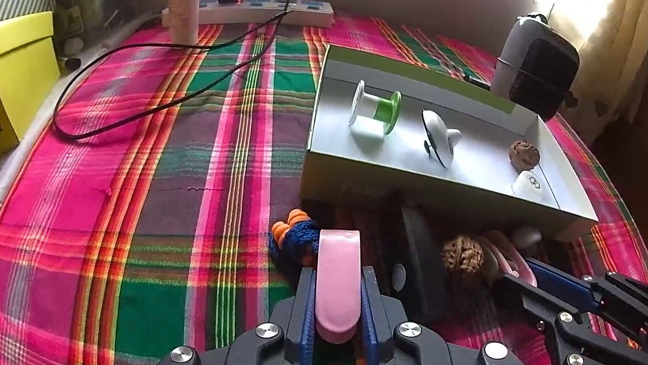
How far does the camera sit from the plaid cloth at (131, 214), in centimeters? approx. 12.8 centimeters
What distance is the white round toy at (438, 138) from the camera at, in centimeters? approx. 17.6 centimeters
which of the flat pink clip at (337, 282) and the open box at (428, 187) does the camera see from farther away the open box
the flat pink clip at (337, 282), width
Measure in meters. approx. 0.017 meters
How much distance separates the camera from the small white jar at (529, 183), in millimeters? approx. 185 millimeters
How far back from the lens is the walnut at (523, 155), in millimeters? approx. 209 millimeters
